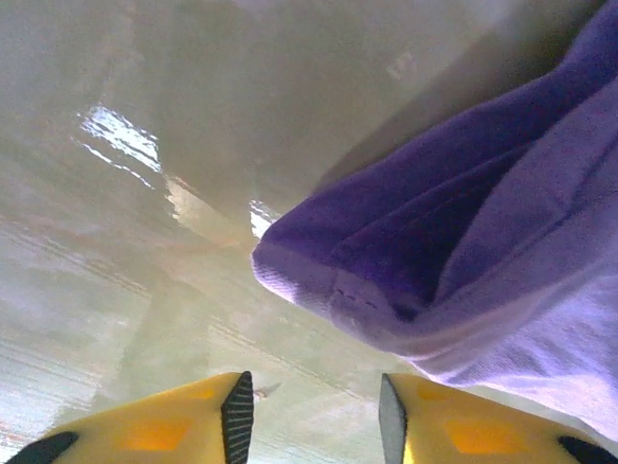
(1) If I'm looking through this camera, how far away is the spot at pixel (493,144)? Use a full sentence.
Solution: From where the picture was taken, the spot at pixel (493,144) is about 82 mm away.
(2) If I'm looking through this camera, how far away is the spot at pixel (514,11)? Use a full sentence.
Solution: From where the picture was taken, the spot at pixel (514,11) is about 75 mm away.
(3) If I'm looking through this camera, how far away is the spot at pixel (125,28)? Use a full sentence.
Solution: From where the picture was taken, the spot at pixel (125,28) is about 71 mm away.
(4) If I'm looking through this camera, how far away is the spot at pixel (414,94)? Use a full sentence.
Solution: From where the picture was taken, the spot at pixel (414,94) is about 83 mm away.
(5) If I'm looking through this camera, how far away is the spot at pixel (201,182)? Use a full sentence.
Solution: From where the picture was taken, the spot at pixel (201,182) is about 90 mm away.
